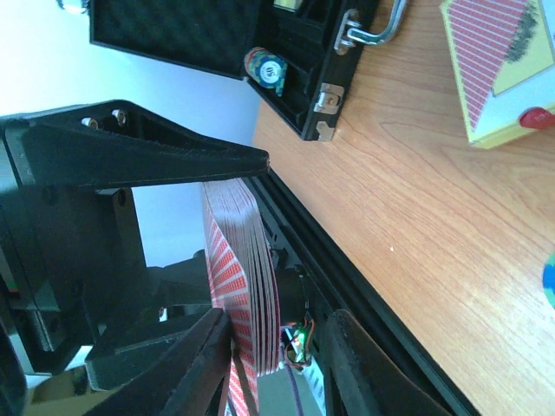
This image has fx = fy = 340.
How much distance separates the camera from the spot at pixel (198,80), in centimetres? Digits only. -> 51.5
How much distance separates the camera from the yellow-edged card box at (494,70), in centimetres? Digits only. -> 17.4
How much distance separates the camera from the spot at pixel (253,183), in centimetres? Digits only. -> 55.9
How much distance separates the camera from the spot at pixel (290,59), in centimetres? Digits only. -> 39.8
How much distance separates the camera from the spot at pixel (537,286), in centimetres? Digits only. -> 17.3
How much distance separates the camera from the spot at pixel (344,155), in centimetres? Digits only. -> 32.7
